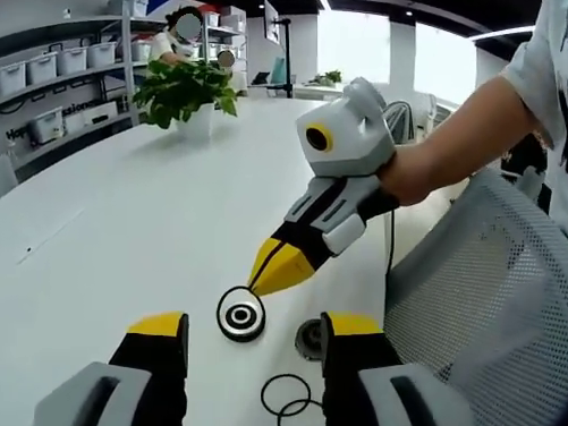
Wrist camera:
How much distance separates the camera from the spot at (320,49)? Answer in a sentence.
That's 4.40 meters.
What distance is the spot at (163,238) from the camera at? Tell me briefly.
Looks like 0.34 meters.
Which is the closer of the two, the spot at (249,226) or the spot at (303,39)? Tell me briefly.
Looks like the spot at (249,226).
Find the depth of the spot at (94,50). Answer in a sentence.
The camera is 1.25 meters from the spot at (94,50).
